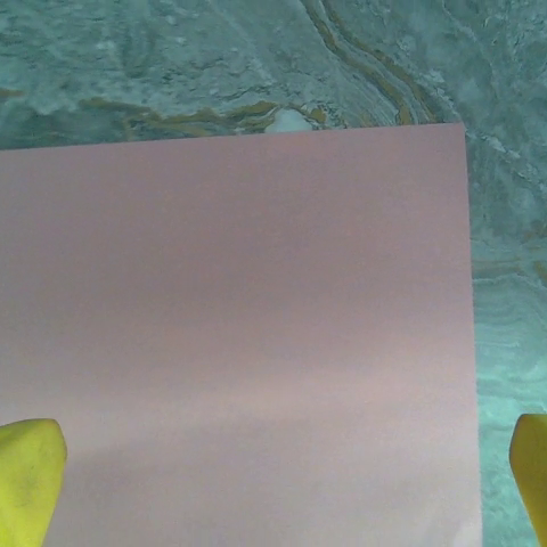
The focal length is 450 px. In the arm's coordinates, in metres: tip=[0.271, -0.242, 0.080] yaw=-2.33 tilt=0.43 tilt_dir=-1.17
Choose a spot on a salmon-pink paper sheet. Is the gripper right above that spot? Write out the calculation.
Salmon-pink paper sheet: pixel (236, 316)
Where the gripper would land: (251, 364)
Gap right in the picture ≈ -0.005 m
Gap up in the picture ≈ 0.019 m
Picture right, in the arm's axes = (cos(yaw), sin(yaw)) = (cos(-2.33), sin(-2.33)) = (-0.688, -0.725)
Picture up, in the arm's axes = (-sin(yaw), cos(yaw)) = (0.725, -0.688)
Move = gap right × picture right + gap up × picture up = -0.005 × (-0.688, -0.725) + 0.019 × (0.725, -0.688) = (0.017, -0.009) m
New position = tip + move = (0.271, -0.242) + (0.017, -0.009) = (0.288, -0.251) m
Distance to move = √(0.017² + (-0.009)²) = 0.019 m
Lined up (within 0.02 m)? 0.019 < 0.02, so yes
